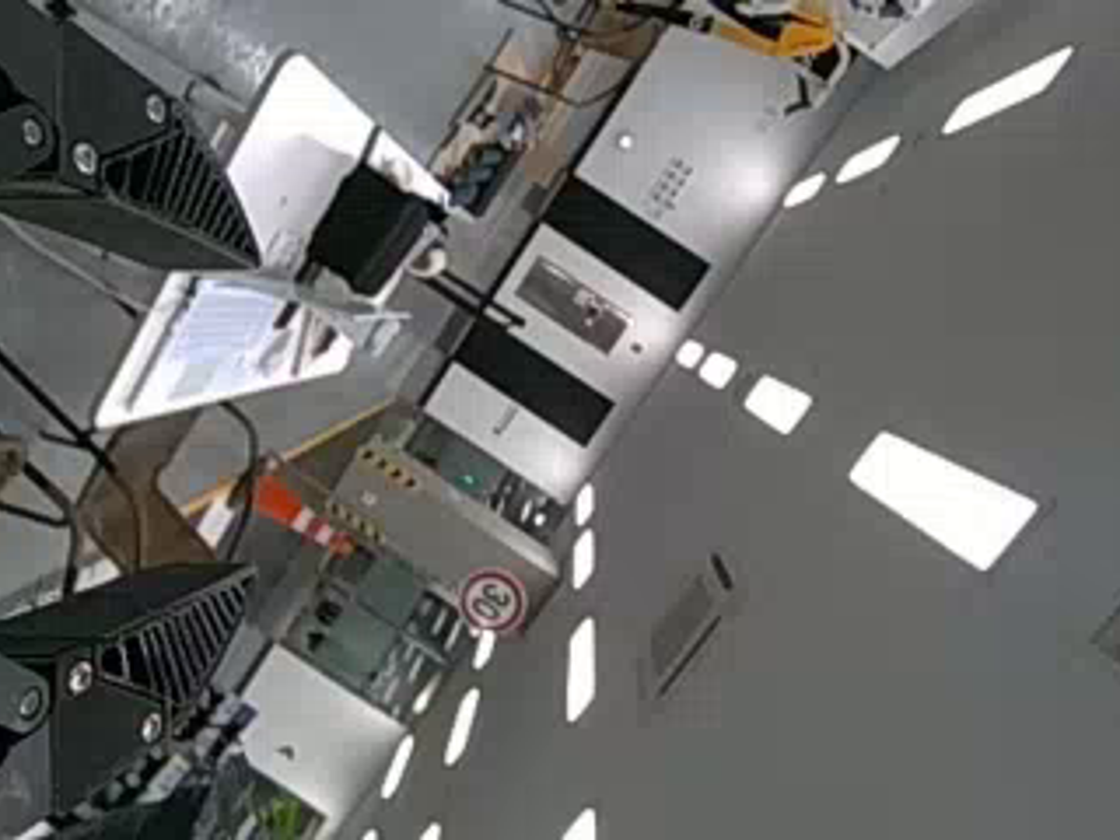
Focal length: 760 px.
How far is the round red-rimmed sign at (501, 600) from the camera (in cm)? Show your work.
Real size ≈ 44.3 cm
Edges: (460, 600), (526, 600)
Size in pixels = 526 − 460 = 66 px
Depth = focal length × real size ÷ size in pixels = 760 × 44.3 ÷ 66 = 510.1 cm
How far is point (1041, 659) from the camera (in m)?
1.96
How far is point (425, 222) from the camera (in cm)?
144.0
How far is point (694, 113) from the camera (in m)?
9.86
